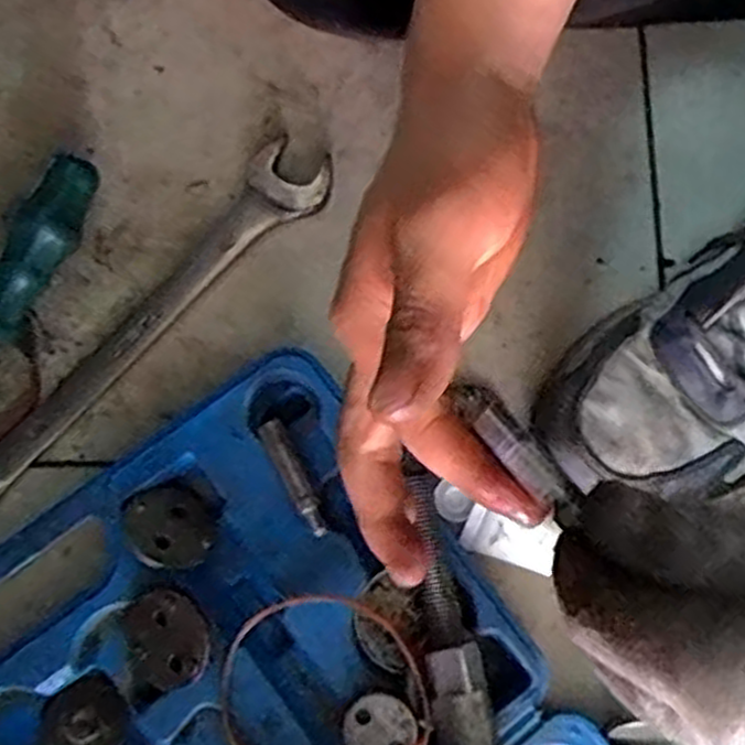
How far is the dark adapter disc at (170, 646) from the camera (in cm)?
36.1
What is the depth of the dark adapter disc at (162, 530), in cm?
37.7
